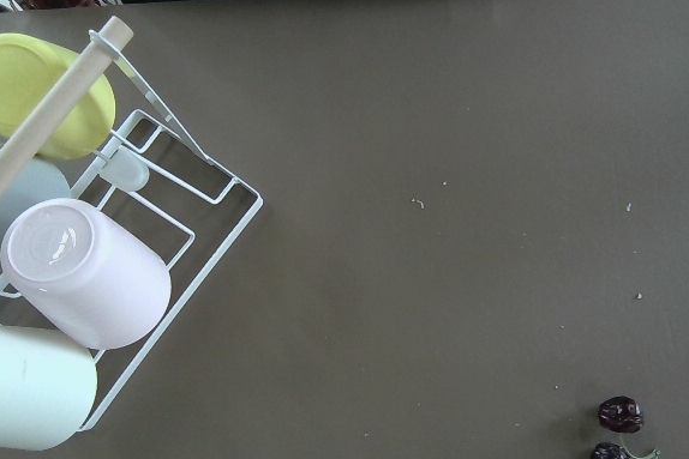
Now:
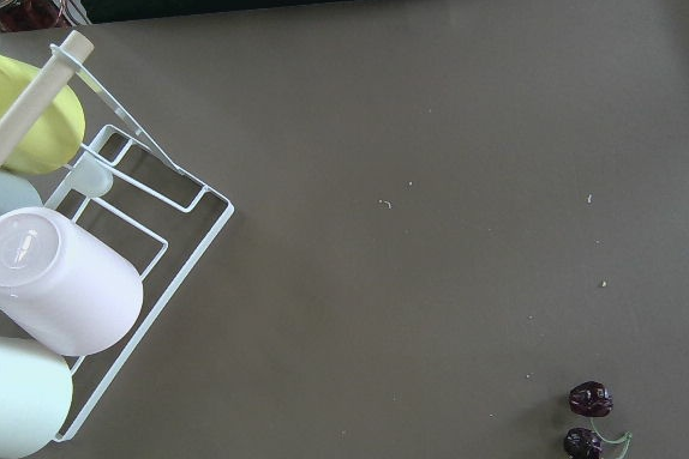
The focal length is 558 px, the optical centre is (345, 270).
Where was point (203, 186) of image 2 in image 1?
[232, 177]
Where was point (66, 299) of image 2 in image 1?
[97, 294]
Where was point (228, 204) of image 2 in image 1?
[257, 197]
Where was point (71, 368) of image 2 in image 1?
[94, 359]
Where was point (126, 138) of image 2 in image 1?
[155, 124]
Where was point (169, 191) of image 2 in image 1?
[198, 181]
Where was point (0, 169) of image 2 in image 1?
[33, 157]
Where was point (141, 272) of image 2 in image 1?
[167, 262]
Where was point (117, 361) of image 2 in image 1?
[139, 353]
